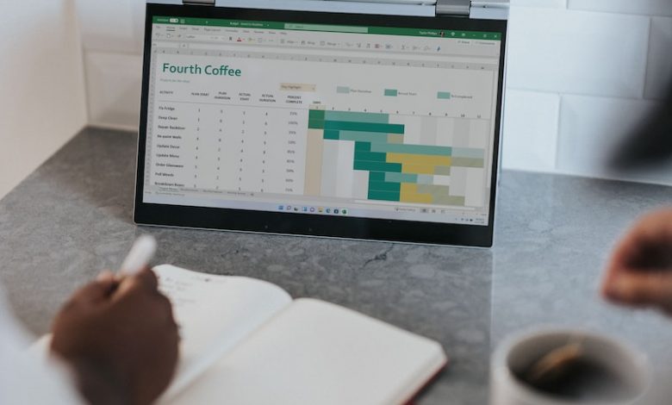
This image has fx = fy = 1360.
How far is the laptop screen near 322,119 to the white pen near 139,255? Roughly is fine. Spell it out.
one foot
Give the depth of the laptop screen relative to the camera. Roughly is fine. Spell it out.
four feet
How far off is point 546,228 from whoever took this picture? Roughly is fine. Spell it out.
four feet
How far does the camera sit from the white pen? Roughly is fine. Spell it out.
three feet
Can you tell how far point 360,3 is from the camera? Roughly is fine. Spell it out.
four feet
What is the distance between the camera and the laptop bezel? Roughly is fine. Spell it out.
four feet
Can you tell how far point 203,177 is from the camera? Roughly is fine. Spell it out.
four feet
